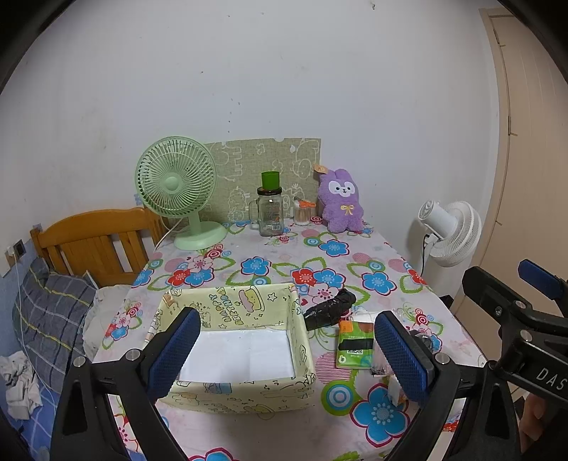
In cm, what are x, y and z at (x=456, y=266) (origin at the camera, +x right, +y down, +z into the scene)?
(109.5, 12.3, 108.7)

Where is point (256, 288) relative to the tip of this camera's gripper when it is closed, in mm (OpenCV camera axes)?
(-43, 23, 176)

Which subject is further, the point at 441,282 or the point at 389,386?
the point at 441,282

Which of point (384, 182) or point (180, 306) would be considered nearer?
point (180, 306)

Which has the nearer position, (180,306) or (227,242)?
(180,306)

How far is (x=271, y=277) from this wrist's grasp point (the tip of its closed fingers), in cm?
35.9

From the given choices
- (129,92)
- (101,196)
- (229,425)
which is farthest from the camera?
(101,196)

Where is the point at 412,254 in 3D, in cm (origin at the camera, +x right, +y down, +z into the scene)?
(63.5, 3.2, 97.2)

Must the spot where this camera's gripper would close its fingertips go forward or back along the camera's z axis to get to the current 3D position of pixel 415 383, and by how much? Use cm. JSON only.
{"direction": "back", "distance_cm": 6.9}

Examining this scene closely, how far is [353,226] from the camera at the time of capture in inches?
26.45

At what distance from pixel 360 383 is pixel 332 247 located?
0.390 metres

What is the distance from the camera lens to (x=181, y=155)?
0.435m

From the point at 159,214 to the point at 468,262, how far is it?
64.61 inches

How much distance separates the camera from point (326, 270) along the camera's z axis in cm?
50.7

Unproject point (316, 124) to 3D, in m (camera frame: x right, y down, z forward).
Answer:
(0.103, -0.414, 0.647)

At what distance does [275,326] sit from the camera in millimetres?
337

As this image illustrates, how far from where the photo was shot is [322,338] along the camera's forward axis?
1.111ft

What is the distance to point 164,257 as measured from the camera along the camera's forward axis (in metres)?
0.568

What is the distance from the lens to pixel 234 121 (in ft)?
1.995

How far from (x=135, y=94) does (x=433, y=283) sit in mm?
1777

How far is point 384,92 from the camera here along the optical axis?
59.8 cm

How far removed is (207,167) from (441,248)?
2.865 ft

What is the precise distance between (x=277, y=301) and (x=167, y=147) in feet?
1.399

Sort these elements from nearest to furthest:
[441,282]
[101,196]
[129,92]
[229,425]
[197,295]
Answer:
[229,425] → [197,295] → [129,92] → [101,196] → [441,282]

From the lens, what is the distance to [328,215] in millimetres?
683

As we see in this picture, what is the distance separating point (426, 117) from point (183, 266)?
1.042m

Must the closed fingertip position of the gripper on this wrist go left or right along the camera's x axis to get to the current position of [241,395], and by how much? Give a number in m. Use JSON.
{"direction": "left", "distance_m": 0.046}
